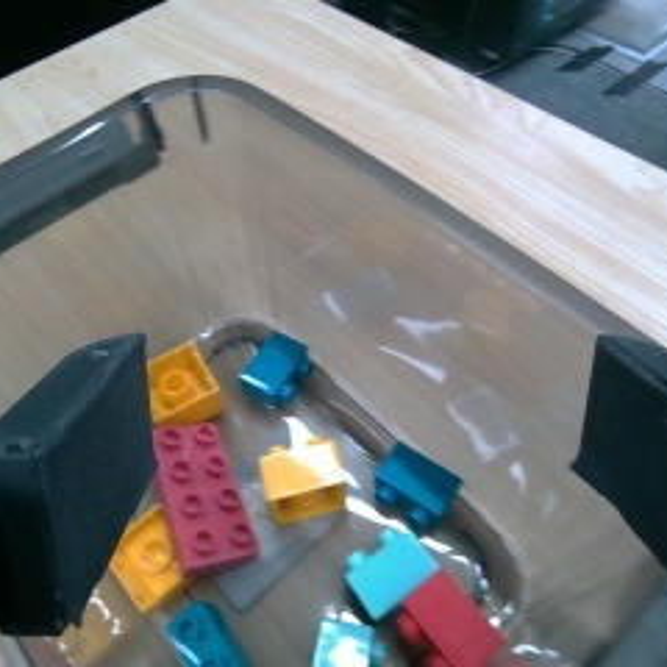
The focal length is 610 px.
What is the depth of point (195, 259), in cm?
28.9
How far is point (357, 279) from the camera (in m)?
0.237
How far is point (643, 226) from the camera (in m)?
0.347
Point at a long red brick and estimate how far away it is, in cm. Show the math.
Pixel: (207, 493)
Opposite edges: (180, 425), (224, 569)
Span in pixels = sqrt((224 - 180)**2 + (569 - 425)**2) = 151 px
True span ~ 6.4 cm
Distance = focal length * true span / span in pixels = 610 * 6.4 / 151 = 25.9 cm
